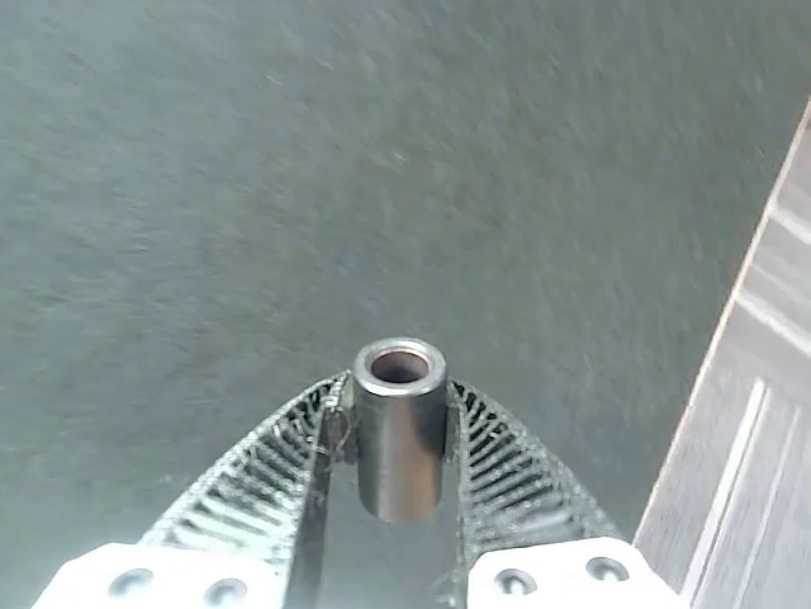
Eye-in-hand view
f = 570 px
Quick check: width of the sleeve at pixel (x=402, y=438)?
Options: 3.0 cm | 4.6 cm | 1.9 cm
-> 1.9 cm
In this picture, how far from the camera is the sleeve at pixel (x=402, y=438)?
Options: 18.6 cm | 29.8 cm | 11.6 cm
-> 11.6 cm
